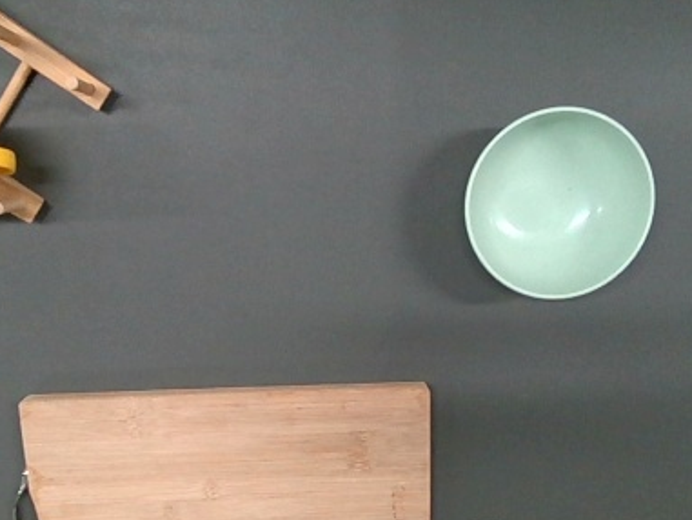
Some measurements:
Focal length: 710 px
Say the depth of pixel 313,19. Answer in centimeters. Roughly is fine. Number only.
53
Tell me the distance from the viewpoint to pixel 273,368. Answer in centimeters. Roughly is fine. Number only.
57
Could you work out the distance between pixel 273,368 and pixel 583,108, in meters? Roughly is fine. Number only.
0.31
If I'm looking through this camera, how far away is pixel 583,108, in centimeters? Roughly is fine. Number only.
55
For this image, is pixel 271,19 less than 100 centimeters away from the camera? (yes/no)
yes
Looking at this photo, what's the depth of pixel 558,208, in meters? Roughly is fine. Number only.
0.55
